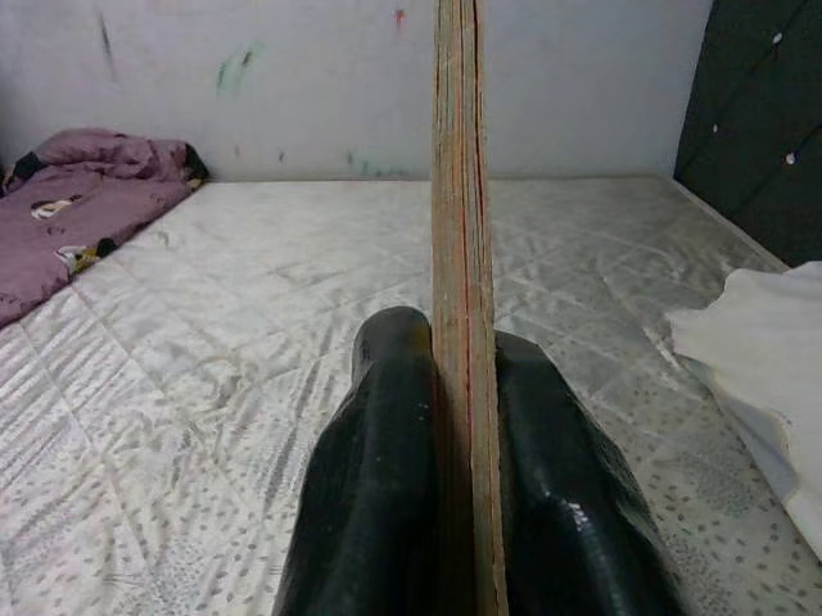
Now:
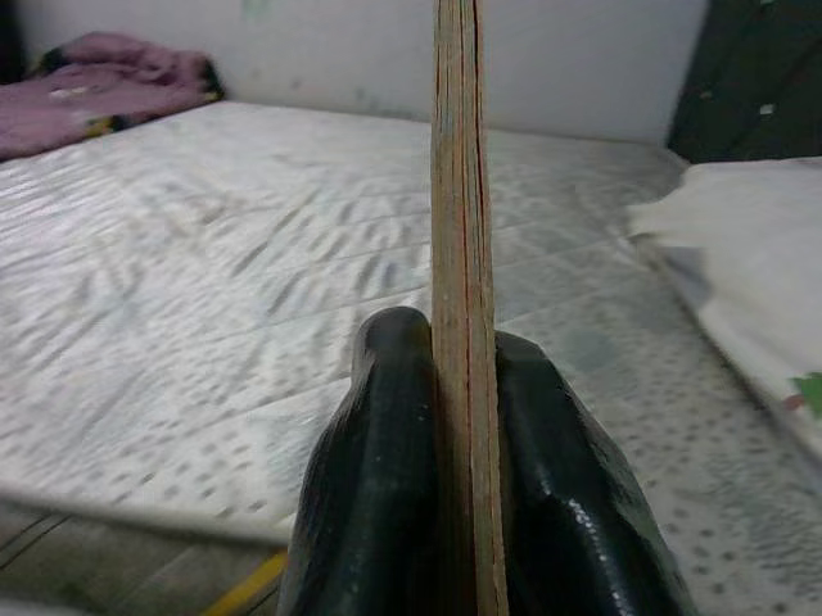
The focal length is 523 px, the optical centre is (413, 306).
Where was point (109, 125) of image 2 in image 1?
[97, 252]
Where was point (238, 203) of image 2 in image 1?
[251, 367]
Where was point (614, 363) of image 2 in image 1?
[701, 584]
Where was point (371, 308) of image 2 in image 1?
hidden
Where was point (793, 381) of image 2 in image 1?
out of view
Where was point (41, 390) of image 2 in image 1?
out of view
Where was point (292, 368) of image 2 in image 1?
out of view
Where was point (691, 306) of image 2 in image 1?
[768, 481]
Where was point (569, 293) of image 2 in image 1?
[626, 459]
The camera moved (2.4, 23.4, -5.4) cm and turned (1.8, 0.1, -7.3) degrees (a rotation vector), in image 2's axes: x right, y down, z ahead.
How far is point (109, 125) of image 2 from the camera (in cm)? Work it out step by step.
In image 1: (97, 252)
Lens distortion: small
Corrected for the turn = (97, 252) rotated by (-1.8, -0.1, 7.3) degrees = (105, 229)
Shift in y = 229 − 125 = 104 px
Pixels from centre = 229 − 306 = -77 px
Depth = (focal length × move down − pixels from centre × move ahead) ÷ shift = (523 × 23.4 − (-77) × (-5.4)) ÷ 104 = (12238.2 − 415.8) ÷ 104 = 11822.4 ÷ 104 = 113.7 cm
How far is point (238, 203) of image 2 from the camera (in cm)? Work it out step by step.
In image 1: (251, 367)
Lens distortion: small
Corrected for the turn = (251, 367) rotated by (-1.8, -0.1, 7.3) degrees = (242, 362)
Shift in y = 362 − 203 = 159 px
Pixels from centre = 362 − 306 = 56 px
Depth = (focal length × move down − pixels from centre × move ahead) ÷ shift = (523 × 23.4 − 56 × (-5.4)) ÷ 159 = (12238.2 − (-302.4)) ÷ 159 = 12540.6 ÷ 159 = 78.9 cm
